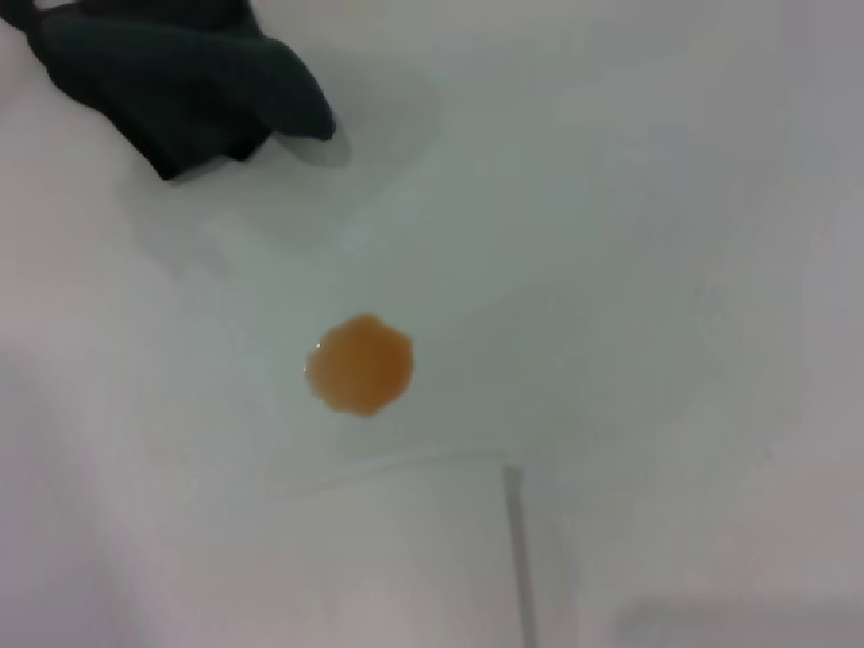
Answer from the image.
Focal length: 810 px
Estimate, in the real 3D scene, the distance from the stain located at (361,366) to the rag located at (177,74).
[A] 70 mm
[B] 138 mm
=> [B] 138 mm
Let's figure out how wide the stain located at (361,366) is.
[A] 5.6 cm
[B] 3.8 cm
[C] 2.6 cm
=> [B] 3.8 cm
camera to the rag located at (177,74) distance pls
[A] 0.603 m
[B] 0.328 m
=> [B] 0.328 m
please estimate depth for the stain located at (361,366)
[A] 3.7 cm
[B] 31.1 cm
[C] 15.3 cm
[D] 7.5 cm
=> [B] 31.1 cm
